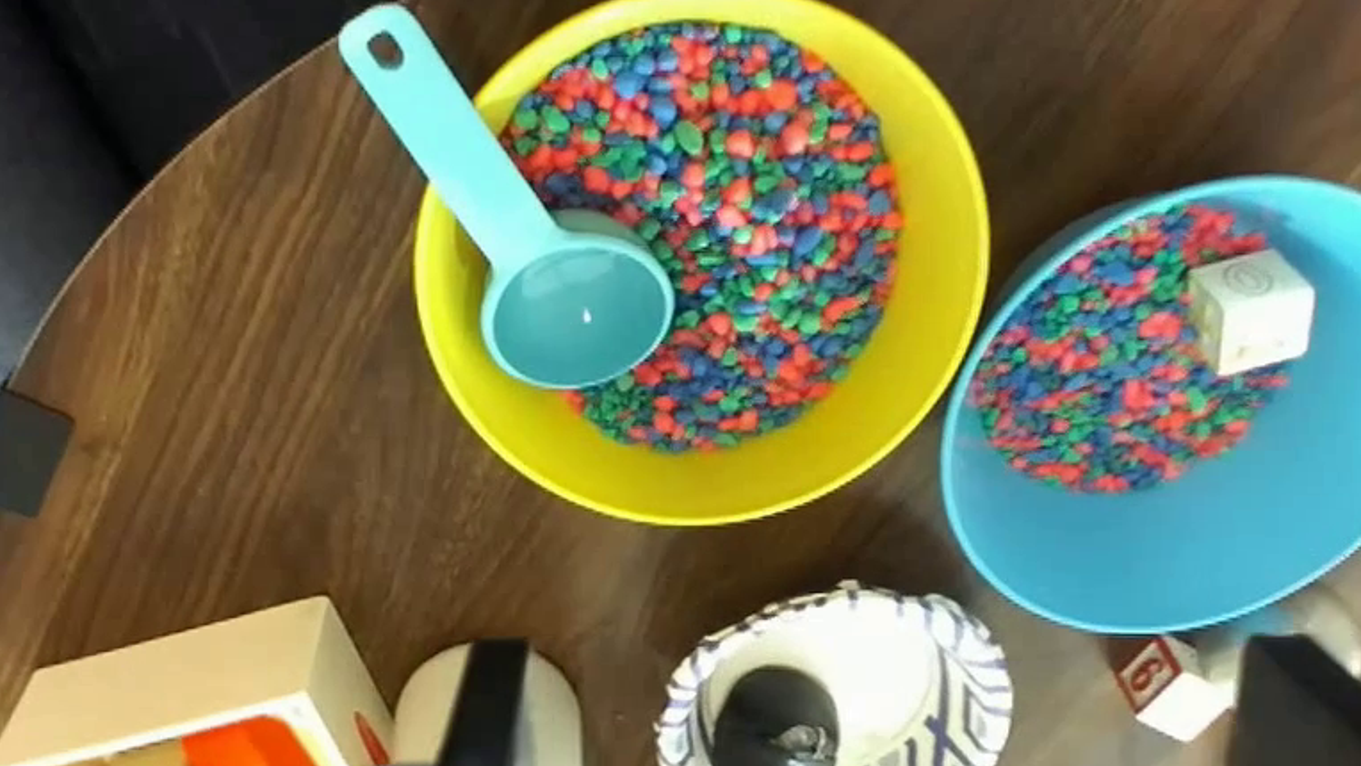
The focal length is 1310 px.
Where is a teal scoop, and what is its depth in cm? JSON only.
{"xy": [567, 303], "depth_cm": 40.9}
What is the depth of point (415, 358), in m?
0.476
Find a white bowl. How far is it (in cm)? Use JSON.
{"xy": [879, 688], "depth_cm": 56.6}
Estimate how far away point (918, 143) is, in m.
0.393
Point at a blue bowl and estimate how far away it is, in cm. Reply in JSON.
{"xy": [1356, 419], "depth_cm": 46.5}
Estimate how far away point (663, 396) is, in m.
0.447
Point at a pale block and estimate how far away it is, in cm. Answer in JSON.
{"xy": [1253, 314], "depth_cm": 44.4}
